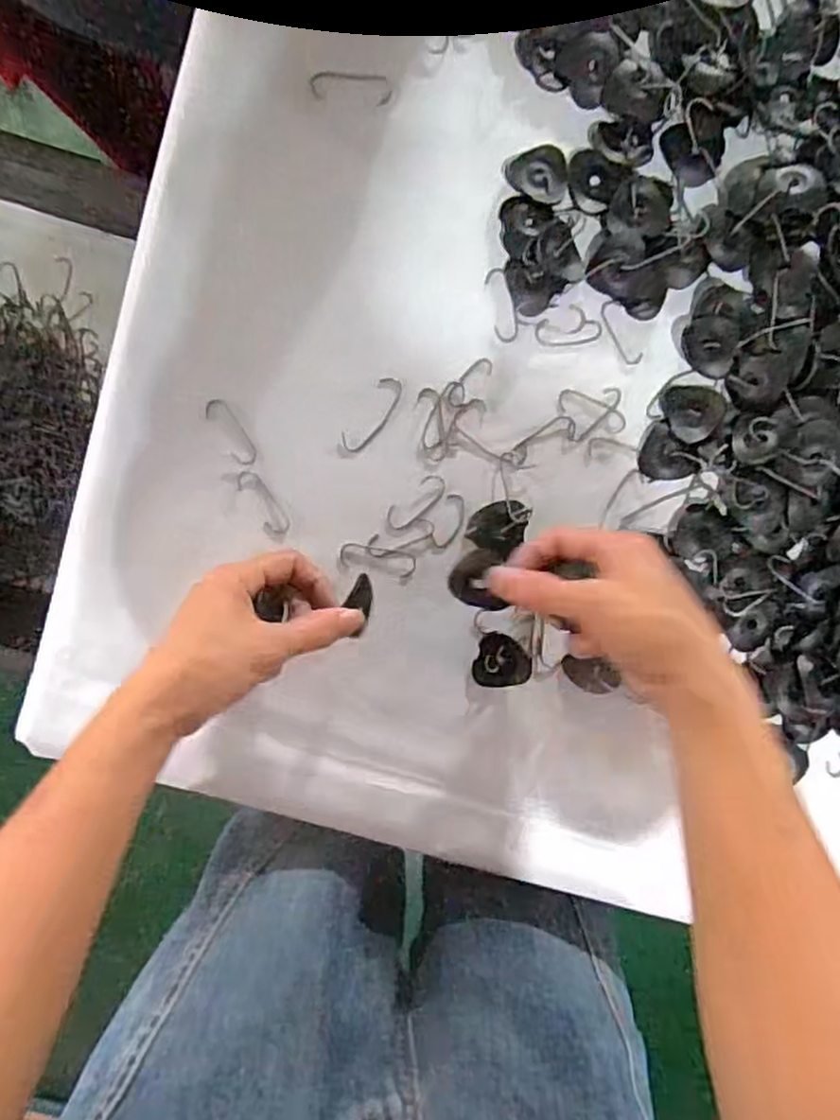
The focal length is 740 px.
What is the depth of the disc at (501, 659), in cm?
45.0
